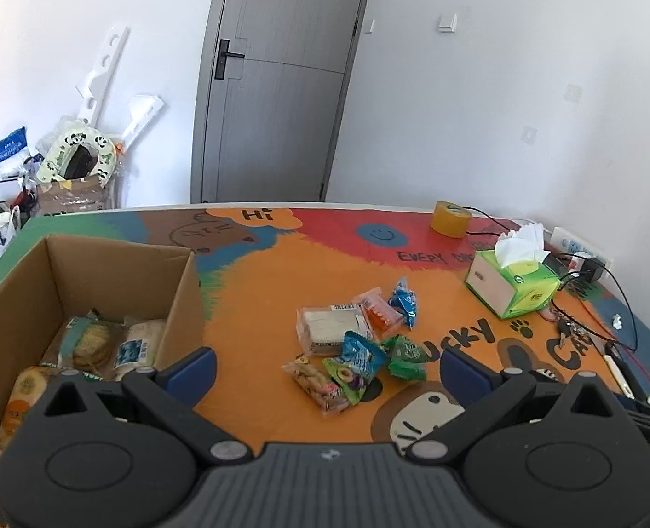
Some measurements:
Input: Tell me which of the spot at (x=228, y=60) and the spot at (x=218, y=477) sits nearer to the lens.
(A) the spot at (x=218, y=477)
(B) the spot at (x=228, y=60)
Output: (A) the spot at (x=218, y=477)
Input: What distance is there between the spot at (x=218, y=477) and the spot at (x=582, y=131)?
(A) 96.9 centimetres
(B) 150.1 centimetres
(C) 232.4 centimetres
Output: (A) 96.9 centimetres
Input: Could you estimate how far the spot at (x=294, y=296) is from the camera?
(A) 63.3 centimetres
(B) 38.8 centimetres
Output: (B) 38.8 centimetres
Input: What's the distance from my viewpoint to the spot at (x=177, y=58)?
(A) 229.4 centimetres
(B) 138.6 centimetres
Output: (B) 138.6 centimetres
